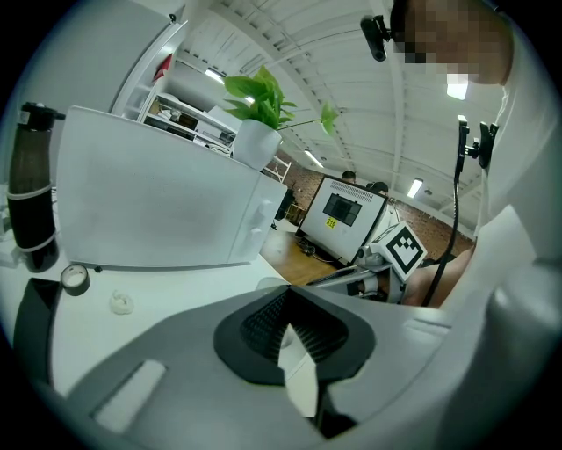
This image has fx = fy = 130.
Of the spot at <378, 142> and the spot at <207, 207>, the one farther from the camera is the spot at <378, 142>.
From the viewpoint, the spot at <363, 165> is farther than the spot at <314, 124> by approximately 831 millimetres.
The spot at <262, 260> is at a depth of 443 millimetres.
